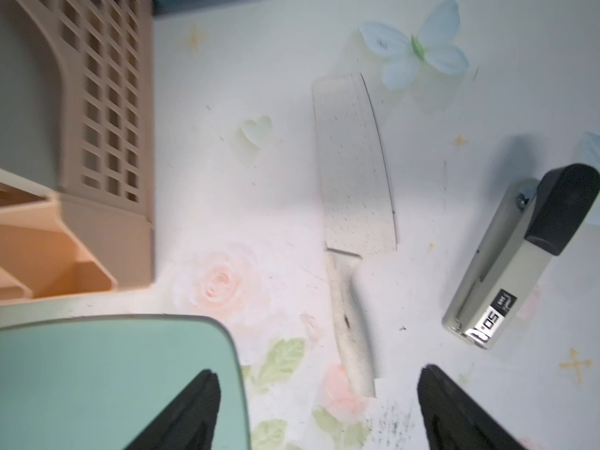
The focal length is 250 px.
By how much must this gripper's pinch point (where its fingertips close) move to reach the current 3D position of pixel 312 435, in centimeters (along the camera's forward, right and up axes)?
(13.5, 0.7, -12.9)

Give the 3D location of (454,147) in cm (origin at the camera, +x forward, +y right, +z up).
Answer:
(25.4, 15.9, 7.4)

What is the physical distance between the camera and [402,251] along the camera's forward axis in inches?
9.61

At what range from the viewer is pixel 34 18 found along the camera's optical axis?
0.18m

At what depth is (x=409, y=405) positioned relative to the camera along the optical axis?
0.22 m

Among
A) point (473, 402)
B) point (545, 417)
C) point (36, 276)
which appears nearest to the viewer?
point (473, 402)

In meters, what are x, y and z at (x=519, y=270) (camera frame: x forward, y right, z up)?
(0.187, 0.170, -0.033)

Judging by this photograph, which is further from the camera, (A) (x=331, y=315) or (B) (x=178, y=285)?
(B) (x=178, y=285)

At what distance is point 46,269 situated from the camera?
0.24 metres

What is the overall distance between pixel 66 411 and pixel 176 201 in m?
0.23

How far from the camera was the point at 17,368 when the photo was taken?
278 millimetres

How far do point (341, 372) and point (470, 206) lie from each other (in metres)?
0.20

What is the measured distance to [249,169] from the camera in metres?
0.28

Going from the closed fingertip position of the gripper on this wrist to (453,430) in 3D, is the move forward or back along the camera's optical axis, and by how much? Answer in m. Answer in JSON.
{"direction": "back", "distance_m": 0.025}

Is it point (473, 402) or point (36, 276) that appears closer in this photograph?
point (473, 402)

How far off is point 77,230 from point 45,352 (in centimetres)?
18.4

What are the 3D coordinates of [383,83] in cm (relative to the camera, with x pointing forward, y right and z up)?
(27.6, 9.2, 14.5)

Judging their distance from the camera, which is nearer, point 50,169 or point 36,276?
point 50,169

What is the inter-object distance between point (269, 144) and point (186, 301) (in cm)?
17.9

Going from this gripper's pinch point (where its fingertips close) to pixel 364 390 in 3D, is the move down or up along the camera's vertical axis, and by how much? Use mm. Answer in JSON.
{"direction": "down", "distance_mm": 90}

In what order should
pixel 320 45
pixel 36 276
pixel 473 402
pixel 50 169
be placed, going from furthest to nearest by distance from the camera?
pixel 320 45 > pixel 36 276 > pixel 50 169 > pixel 473 402

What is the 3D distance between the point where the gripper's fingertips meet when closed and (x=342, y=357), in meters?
0.16

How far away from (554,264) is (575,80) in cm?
18.0

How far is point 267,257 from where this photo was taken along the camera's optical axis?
0.858 feet

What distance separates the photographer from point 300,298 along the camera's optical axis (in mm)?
250

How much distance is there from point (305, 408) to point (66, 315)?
0.27 metres

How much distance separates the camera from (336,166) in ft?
0.88
